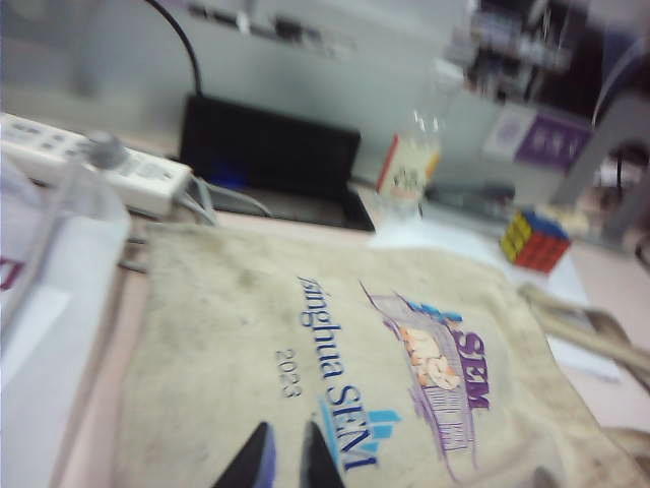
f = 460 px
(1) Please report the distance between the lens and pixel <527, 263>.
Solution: About 61.6 cm
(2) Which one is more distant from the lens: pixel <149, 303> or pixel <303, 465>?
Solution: Pixel <149, 303>
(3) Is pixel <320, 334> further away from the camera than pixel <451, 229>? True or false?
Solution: False
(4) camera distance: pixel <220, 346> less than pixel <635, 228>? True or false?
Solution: True
